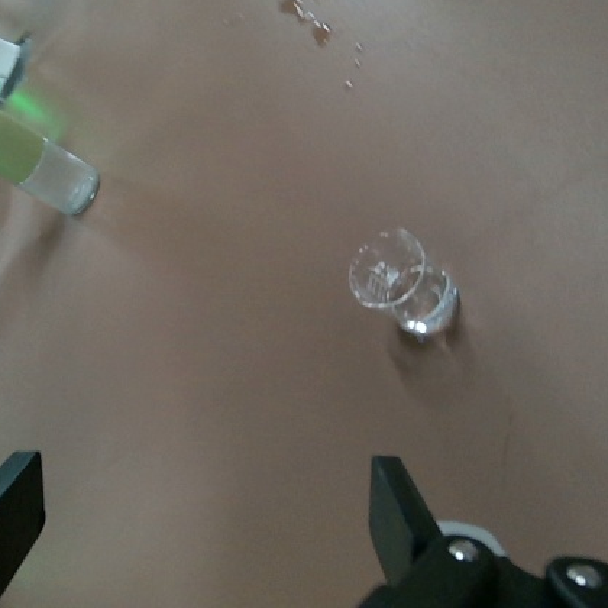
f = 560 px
Straight-line range from the fingertips to the cup at <394, 278>: 9.9 inches.
